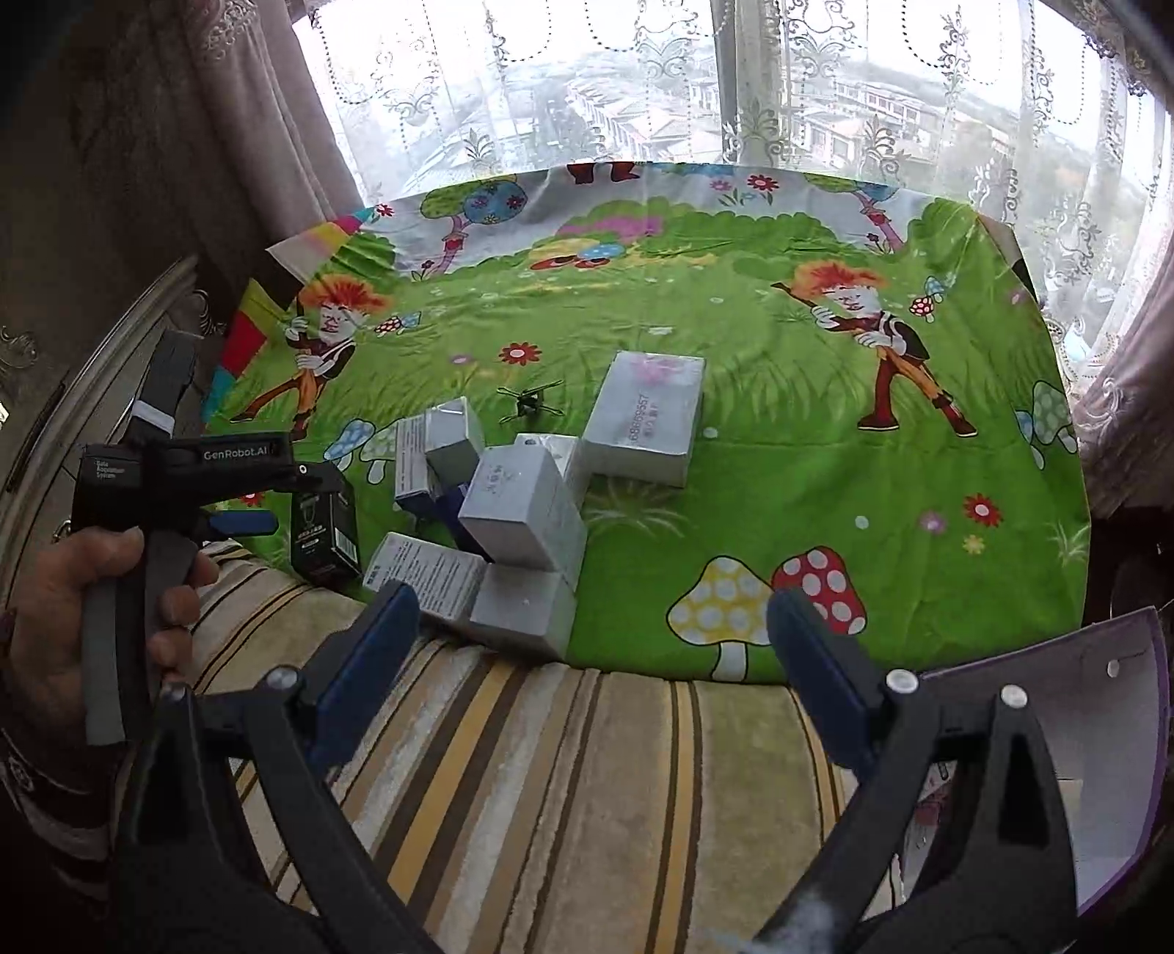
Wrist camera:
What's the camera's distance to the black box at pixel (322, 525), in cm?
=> 25.7 cm.
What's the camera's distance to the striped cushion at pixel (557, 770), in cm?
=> 14.1 cm.
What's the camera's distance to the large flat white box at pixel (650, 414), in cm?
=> 27.9 cm.
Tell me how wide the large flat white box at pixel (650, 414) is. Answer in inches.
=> 2.6 in.
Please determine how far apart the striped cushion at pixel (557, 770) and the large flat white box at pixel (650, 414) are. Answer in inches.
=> 8.1 in.
